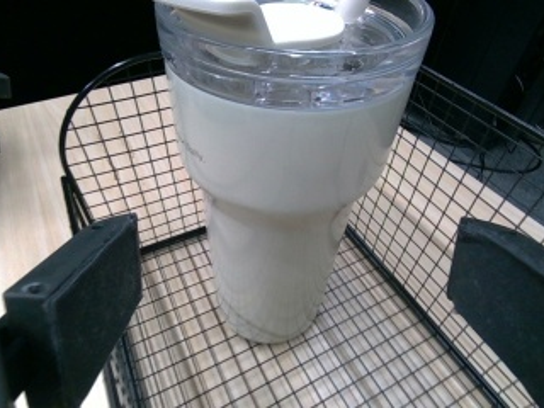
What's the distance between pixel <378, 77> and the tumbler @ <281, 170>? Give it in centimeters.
4.3 cm

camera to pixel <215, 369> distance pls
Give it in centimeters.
24.7 cm

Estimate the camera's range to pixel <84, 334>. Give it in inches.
2.6 in

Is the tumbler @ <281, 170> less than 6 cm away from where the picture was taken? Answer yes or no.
No

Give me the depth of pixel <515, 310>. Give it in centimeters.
7.4 cm

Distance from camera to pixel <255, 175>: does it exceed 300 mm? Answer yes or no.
No

